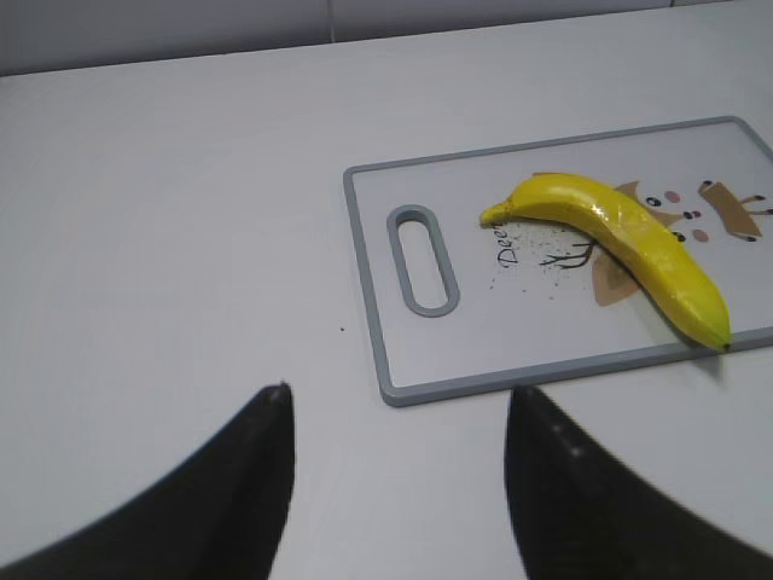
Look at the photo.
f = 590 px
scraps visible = No.
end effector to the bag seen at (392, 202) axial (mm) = Not in frame.
